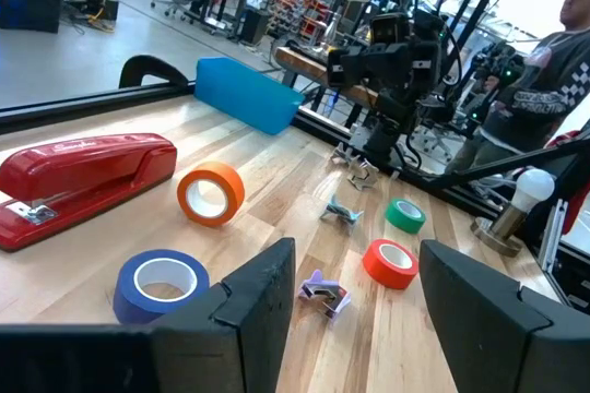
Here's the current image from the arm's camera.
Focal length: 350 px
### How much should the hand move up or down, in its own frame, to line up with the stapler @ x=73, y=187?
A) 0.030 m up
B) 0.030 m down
B)

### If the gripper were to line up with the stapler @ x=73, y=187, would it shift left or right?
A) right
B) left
B)

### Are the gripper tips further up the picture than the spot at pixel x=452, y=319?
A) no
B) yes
B)

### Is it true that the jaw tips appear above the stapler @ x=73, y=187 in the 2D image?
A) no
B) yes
A)

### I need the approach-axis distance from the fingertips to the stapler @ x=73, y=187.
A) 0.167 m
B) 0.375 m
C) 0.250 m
A)

